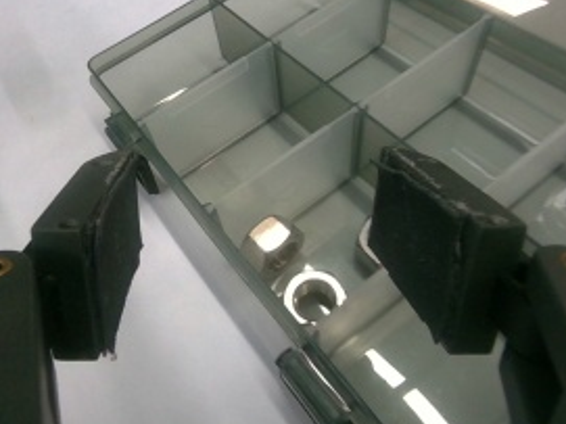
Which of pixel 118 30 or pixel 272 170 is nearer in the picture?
pixel 272 170

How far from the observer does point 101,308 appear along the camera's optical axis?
0.07 m

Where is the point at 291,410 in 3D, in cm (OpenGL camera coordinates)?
(0.2, -6.4, -15.0)

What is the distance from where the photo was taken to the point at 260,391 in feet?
0.50

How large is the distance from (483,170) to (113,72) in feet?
0.52

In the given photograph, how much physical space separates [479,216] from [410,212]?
1.6 centimetres

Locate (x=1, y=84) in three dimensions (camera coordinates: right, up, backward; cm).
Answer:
(-16.5, 7.5, -24.4)

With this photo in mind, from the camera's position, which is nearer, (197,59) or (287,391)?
(287,391)

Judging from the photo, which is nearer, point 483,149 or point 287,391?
point 287,391

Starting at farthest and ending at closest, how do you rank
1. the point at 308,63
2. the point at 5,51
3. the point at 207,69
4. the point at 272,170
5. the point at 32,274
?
the point at 5,51, the point at 207,69, the point at 308,63, the point at 272,170, the point at 32,274

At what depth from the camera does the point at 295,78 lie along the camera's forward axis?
0.593ft

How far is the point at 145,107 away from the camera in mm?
213

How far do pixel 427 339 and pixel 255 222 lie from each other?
0.07 m

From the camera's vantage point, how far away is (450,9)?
0.621 feet

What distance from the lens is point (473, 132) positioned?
20.0cm

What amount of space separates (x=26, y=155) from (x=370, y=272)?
175mm

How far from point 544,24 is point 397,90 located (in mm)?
114

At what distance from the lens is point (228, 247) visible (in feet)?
0.44

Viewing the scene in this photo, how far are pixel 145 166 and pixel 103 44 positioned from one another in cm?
12.2

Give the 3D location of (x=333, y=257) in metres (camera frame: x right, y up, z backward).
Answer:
(0.018, -0.017, -0.175)

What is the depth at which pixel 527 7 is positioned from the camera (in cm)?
23.7

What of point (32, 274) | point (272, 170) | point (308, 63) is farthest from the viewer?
point (308, 63)

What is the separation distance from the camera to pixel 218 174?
0.20 meters
